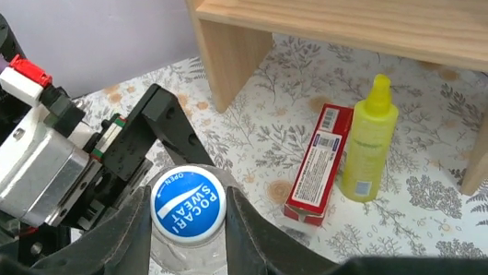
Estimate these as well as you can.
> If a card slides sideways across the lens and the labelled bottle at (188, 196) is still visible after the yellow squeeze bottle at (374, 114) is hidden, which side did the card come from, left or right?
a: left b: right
b
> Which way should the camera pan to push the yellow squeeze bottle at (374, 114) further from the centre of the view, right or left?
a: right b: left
b
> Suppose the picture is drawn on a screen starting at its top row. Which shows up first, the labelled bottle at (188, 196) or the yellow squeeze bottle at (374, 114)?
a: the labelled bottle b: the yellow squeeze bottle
b
